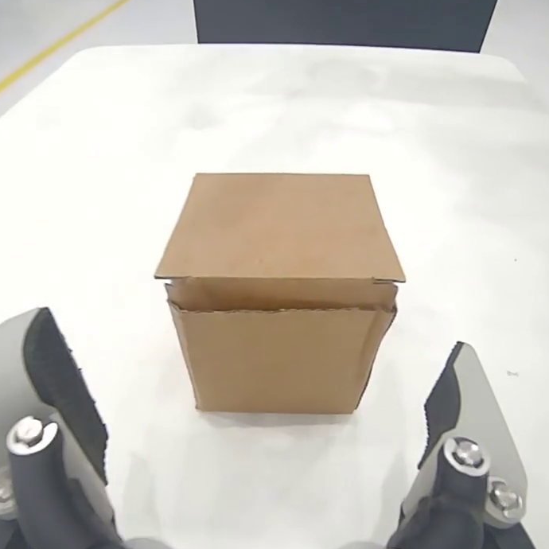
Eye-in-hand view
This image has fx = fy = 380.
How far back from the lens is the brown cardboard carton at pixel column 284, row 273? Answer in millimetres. 127 mm
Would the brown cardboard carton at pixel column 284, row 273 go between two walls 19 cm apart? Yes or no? Yes
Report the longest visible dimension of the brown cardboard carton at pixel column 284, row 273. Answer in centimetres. 11.1 cm
